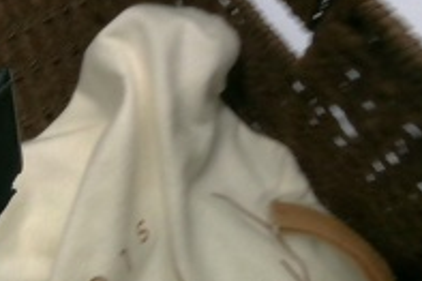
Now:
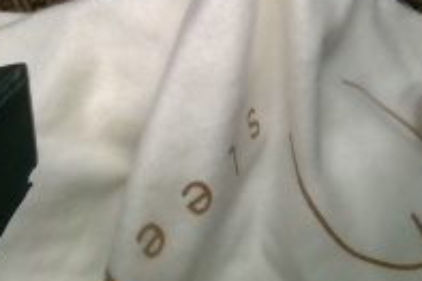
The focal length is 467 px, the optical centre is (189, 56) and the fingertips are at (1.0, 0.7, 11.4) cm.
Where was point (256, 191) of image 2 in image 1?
out of view
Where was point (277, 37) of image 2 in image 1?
[156, 168]
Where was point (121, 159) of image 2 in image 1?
[46, 267]
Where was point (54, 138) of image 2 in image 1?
out of view
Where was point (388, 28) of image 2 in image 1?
[246, 151]
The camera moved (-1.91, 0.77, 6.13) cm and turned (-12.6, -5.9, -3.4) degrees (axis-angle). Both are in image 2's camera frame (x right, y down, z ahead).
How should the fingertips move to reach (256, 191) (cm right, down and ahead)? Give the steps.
In image 1: out of view, so can't triangulate
Estimated depth ≈ 13.2 cm
Right of the camera = (x − centre x) × depth / focal length = (256 − 189) × 13.2 / 467 = 1.9 cm
Down from the camera = (y − centre y) × depth / focal length = (191 − 56) × 13.2 / 467 = 3.8 cm
Offset = (right, down, depth) − fingertips = (1.9, 3.8, 13.2) − (1.0, 0.7, 11.4) = (0.9, 3.1, 1.8) cm
If I closed now, would that point be between the fingertips? no
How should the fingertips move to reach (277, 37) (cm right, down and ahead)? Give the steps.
In image 1: (156, 168)
Lens distortion: small
Without the rotation = (156, 168) rotated by (12.6, 5.9, 3.4) degrees = (201, 62)
Shift in x = 201 − 277 = -76 px
Pixels from centre = 201 − 189 = 12 px
Depth = (focal length × move right − pixels from centre × move ahead) / shift = (467 × (-1.91) − 12 × 6.13) / (-76) = (-891.97 − 73.56) / (-76) = -965.53 / (-76) = 12.7 cm
Right of the camera = (x − centre x) × depth / focal length = (277 − 189) × 12.7 / 467 = 2.4 cm
Down from the camera = (y − centre y) × depth / focal length = (37 − 56) × 12.7 / 467 = -0.5 cm
Offset = (right, down, depth) − fingertips = (2.4, -0.5, 12.7) − (1.0, 0.7, 11.4) = (1.4, -1.2, 1.3) cm
If I closed now, would that point be between the fingertips? no
